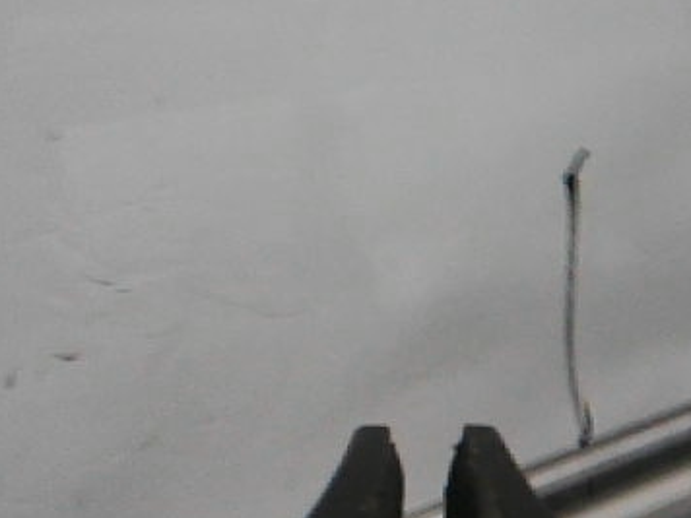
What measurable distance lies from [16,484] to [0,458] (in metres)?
0.012

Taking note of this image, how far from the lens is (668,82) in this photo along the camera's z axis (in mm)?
378

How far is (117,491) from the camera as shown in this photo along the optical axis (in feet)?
1.132

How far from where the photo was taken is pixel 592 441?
0.442 meters

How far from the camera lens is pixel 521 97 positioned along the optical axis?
0.351 metres

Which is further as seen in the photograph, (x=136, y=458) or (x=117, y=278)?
(x=136, y=458)

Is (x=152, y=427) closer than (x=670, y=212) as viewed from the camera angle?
Yes

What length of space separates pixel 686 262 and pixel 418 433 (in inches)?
5.72

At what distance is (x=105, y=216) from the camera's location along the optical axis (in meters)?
0.305

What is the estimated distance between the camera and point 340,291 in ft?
1.149

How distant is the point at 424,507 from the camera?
41.1 cm

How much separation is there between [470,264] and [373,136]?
71 mm

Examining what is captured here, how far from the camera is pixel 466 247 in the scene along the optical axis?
0.366 meters

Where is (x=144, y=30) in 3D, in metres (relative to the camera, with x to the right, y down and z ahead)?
(-0.059, -0.068, 0.288)

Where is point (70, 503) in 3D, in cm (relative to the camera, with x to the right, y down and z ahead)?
(-9.2, 8.3, 33.9)

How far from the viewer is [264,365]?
1.145ft

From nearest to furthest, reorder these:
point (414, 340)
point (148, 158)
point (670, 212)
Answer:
point (148, 158) < point (414, 340) < point (670, 212)

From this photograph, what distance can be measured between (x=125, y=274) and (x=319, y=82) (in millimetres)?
88

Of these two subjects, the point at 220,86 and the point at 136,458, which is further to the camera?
the point at 136,458

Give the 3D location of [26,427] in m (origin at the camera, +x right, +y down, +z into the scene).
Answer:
(-0.102, 0.054, 0.322)

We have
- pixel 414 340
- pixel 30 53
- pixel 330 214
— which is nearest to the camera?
pixel 30 53

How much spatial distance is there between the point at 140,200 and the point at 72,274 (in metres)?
0.031

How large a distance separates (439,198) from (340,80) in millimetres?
62
